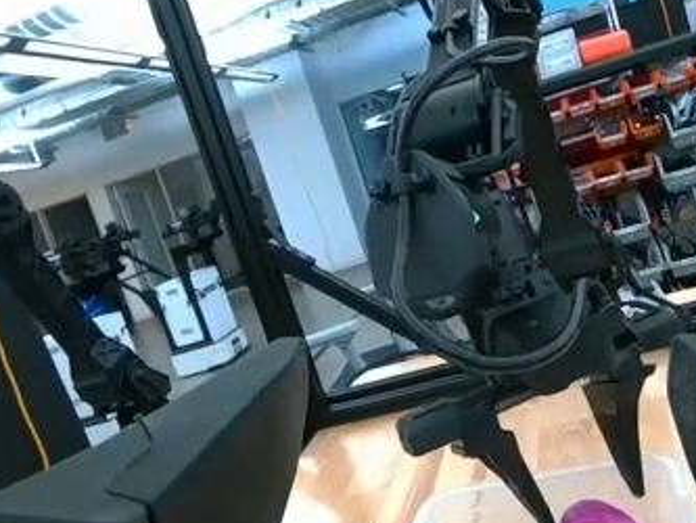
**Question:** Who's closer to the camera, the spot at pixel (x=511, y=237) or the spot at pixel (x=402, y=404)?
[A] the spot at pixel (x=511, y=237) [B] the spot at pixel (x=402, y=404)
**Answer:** [A]

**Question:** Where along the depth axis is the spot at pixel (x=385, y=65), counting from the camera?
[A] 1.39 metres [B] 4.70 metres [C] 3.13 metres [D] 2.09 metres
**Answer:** [B]

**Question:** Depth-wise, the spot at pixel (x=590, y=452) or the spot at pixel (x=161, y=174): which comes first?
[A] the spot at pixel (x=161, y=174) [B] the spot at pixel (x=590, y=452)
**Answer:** [B]

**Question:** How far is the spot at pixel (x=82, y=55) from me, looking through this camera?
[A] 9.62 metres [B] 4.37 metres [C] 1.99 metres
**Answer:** [B]

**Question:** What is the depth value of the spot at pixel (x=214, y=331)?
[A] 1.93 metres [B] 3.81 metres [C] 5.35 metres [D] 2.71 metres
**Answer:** [B]

